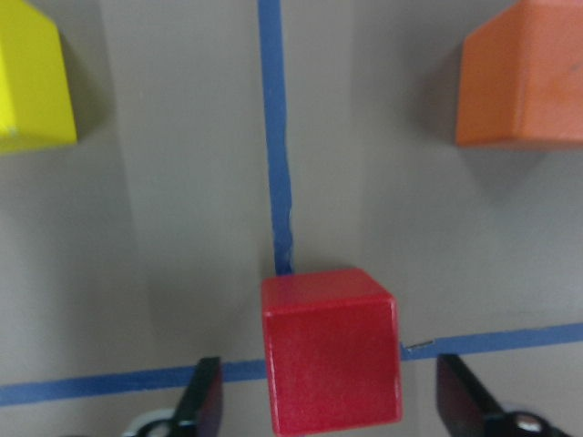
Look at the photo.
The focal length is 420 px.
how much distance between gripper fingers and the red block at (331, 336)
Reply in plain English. From the end effector fingertips to the red block at (331, 336) it is 0.7 inches.
